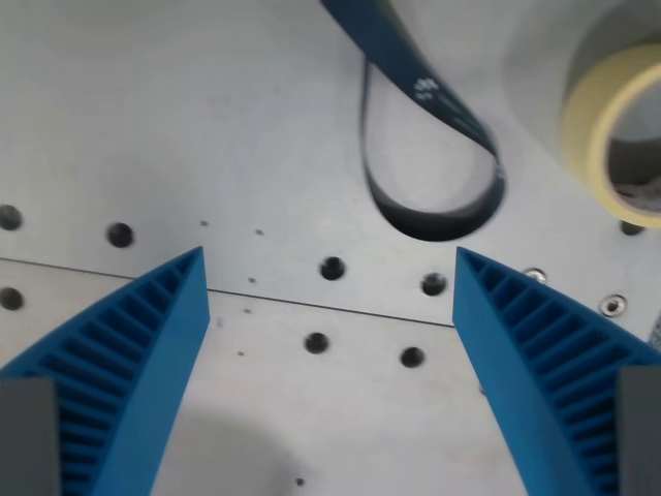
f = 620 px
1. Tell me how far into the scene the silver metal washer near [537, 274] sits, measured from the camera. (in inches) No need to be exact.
around 17 inches
